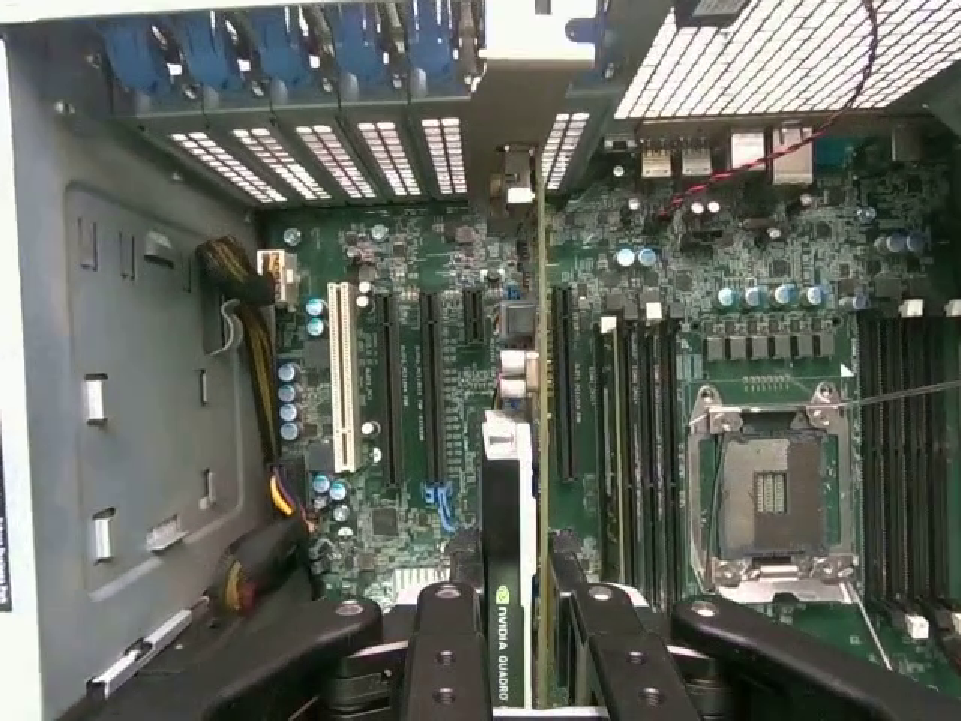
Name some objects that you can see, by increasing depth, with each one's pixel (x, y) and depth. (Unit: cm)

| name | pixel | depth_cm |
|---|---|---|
| blue plastic clip | [132, 51] | 15.9 |
| blue plastic clip | [284, 56] | 16.1 |
| blue capacitor | [891, 244] | 27.2 |
| blue capacitor | [751, 298] | 27.2 |
| blue capacitor | [646, 257] | 27.2 |
| blue capacitor | [726, 298] | 27.2 |
| white expansion slot | [341, 298] | 27.4 |
| black expansion slot | [430, 304] | 27.5 |
| green motherboard | [712, 359] | 27.6 |
| black expansion slot | [473, 316] | 27.6 |
| black memory slot | [868, 326] | 27.6 |
| black expansion slot | [386, 305] | 27.7 |
| black memory slot | [919, 439] | 27.8 |
| blue capacitor | [320, 484] | 27.8 |
| black memory slot | [667, 388] | 27.9 |
| black expansion slot | [562, 359] | 27.9 |
| black memory slot | [649, 533] | 28.0 |

